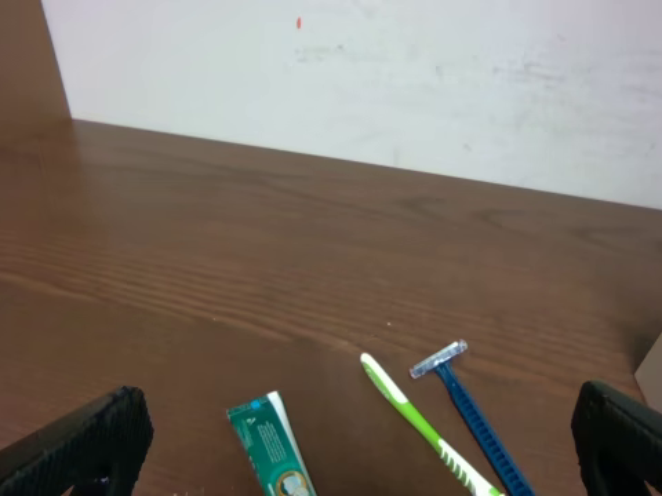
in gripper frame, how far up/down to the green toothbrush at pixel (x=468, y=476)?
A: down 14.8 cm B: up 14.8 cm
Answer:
A
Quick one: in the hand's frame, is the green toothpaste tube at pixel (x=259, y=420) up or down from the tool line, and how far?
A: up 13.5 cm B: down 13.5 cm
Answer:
B
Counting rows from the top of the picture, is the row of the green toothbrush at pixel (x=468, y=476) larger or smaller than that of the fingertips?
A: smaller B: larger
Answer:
B
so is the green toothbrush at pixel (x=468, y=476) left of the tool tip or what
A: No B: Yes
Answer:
A
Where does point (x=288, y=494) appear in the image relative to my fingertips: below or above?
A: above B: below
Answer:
B
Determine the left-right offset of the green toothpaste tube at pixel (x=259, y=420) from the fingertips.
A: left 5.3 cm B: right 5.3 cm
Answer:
A
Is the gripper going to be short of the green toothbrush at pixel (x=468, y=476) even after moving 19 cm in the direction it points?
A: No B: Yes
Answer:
A
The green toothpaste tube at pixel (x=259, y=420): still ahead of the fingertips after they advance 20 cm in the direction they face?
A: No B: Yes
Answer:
A
